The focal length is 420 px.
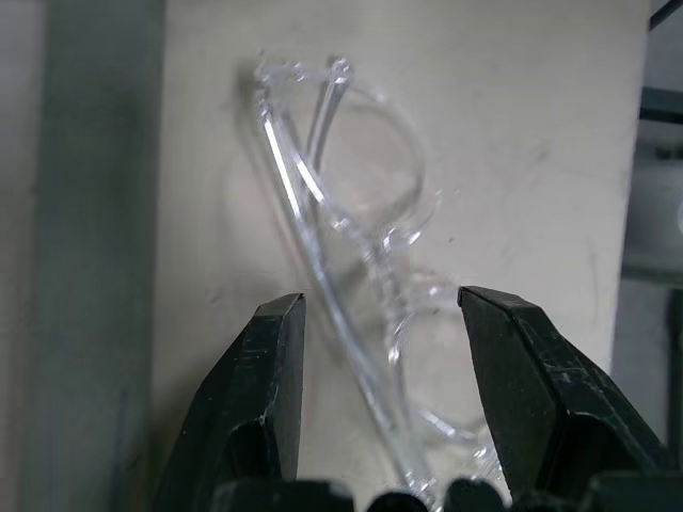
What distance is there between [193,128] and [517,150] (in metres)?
0.105

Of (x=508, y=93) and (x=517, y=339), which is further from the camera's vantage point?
(x=508, y=93)

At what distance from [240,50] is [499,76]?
0.283 feet

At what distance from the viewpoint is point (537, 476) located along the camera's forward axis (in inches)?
2.64

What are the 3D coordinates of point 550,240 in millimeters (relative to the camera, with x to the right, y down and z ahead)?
(70, -6, 141)

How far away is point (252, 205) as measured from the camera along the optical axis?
12.6 cm

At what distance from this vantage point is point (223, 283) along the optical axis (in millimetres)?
123

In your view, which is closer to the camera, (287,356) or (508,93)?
(287,356)

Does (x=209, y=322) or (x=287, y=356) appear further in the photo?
(x=209, y=322)

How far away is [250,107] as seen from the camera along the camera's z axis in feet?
0.414

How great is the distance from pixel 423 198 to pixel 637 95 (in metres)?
0.087

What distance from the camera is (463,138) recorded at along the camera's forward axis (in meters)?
0.140

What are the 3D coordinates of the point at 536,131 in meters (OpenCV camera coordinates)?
(0.067, -0.043, 0.143)

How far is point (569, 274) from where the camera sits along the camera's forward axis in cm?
14.1

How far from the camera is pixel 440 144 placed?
5.46 inches

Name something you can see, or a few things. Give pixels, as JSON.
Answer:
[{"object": "glasses", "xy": [352, 213]}]

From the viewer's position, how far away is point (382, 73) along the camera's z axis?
13.5 centimetres
